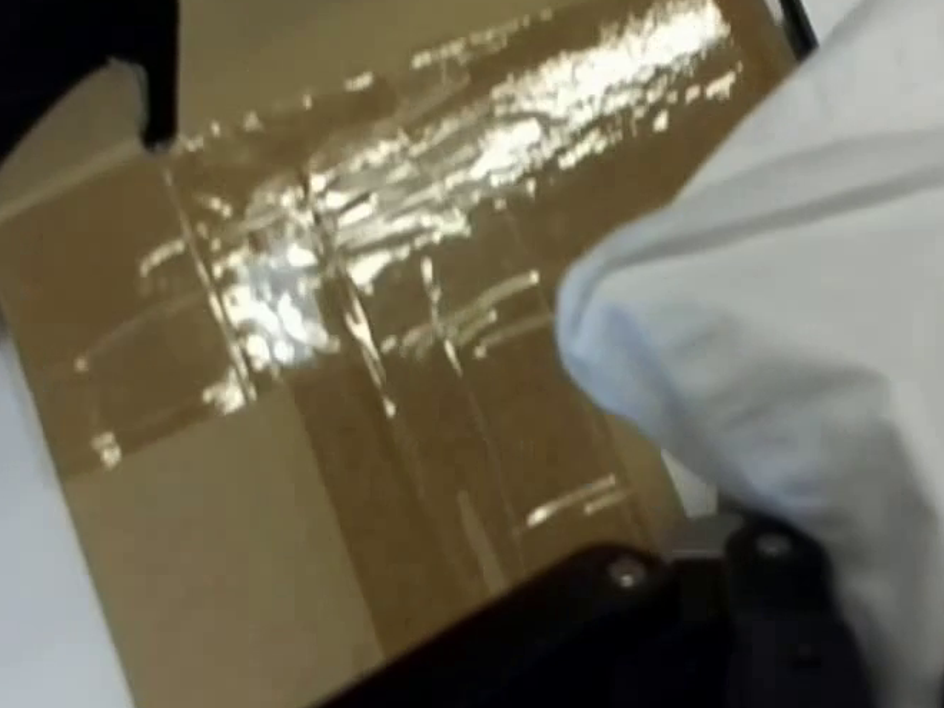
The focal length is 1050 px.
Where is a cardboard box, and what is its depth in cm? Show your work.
Location: (355, 382)
Edge pixels: (55, 463), (792, 58)
Span in the image = √((792 − 55)² + (463 − 58)²) = 841 px
Actual span ≈ 15.6 cm
Depth = focal length × actual span / span in the image = 1050 × 15.6 / 841 = 19.5 cm
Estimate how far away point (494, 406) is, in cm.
18.8
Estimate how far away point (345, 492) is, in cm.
18.6
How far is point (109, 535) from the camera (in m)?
0.186
